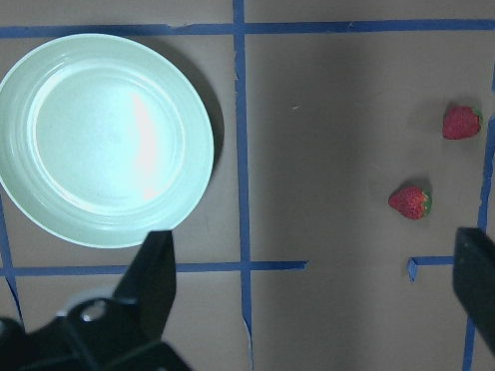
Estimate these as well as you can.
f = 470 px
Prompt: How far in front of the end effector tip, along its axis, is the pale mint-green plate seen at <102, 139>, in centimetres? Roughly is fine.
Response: About 27 centimetres.

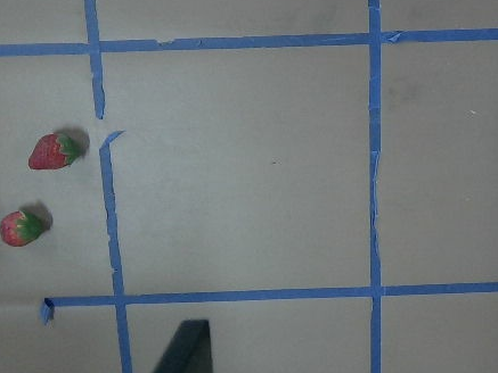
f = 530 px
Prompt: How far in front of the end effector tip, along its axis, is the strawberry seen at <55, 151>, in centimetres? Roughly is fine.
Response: About 29 centimetres.

